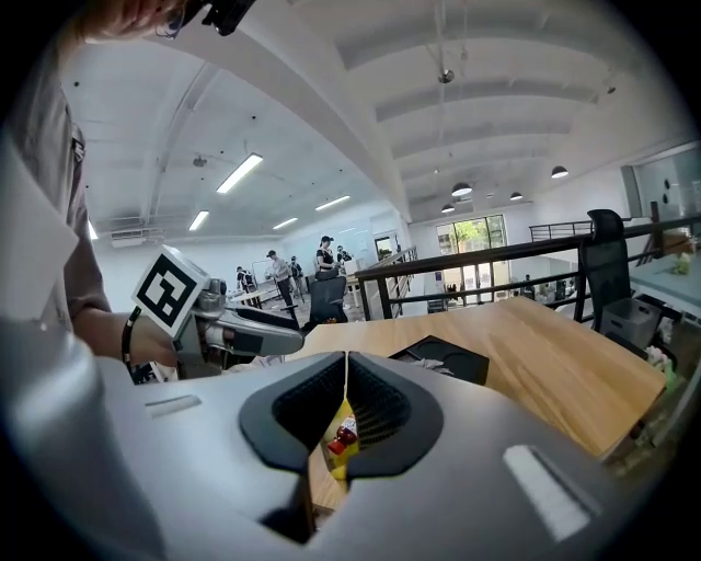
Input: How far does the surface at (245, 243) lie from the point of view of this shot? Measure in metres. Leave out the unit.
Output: 6.172
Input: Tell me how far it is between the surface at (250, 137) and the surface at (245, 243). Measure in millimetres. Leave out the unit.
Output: 4749
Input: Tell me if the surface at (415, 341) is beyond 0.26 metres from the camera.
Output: yep
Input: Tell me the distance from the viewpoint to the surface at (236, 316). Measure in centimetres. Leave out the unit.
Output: 17.9
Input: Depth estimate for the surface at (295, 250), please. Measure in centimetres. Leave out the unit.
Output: 655.6
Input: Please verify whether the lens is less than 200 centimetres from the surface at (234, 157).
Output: nope
